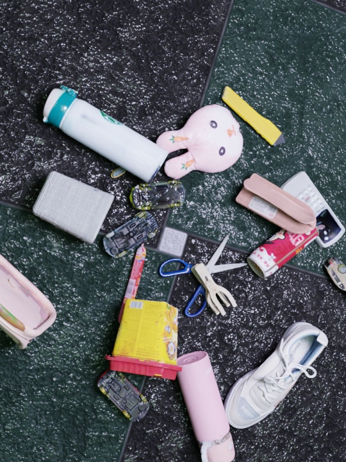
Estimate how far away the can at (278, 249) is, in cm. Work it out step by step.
Edge pixels: (257, 275), (317, 227)
Physical size ≈ 14.1 cm
Apparent size = √((317 - 257)² + (275 - 227)²) = 77 px
Focal length ≈ 590 px
Distance from the camera = focal length · physical size / apparent size = 590 · 14.1 / 77 = 108.0 cm
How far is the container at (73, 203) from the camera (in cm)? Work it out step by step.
Edge pixels: (40, 191), (103, 220)
Physical size ≈ 11.9 cm
Apparent size = √((103 - 40)² + (220 - 191)²) = 69 px
Distance from the camera = focal length · physical size / apparent size = 590 · 11.9 / 69 = 101.8 cm
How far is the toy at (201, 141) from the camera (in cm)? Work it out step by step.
Edge pixels: (157, 145), (237, 122)
Physical size ≈ 15.0 cm
Apparent size = √((237 - 157)² + (145 - 122)²) = 83 px
Distance from the camera = focal length · physical size / apparent size = 590 · 15.0 / 83 = 106.6 cm
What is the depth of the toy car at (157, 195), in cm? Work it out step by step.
Edge pixels: (129, 198), (185, 192)
Physical size ≈ 10.1 cm
Apparent size = √((185 - 129)² + (198 - 192)²) = 56 px
Distance from the camera = focal length · physical size / apparent size = 590 · 10.1 / 56 = 106.4 cm
